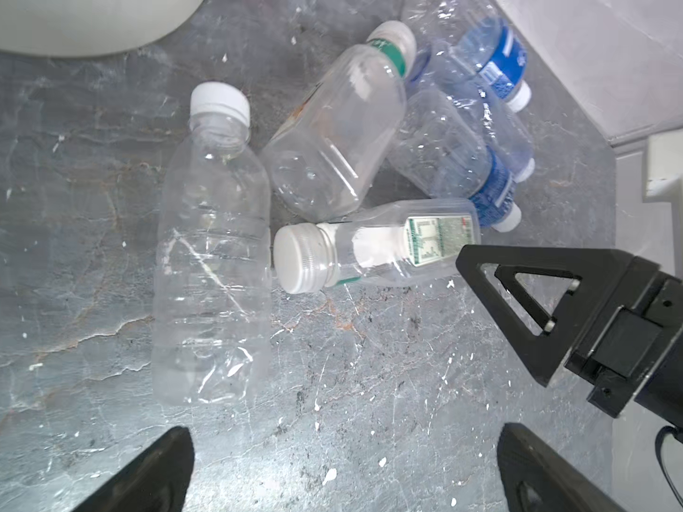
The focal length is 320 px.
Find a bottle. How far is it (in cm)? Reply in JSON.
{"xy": [211, 278], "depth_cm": 15.3}
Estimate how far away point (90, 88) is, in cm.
16.5
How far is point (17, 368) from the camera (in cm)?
14.5
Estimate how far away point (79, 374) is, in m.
0.157
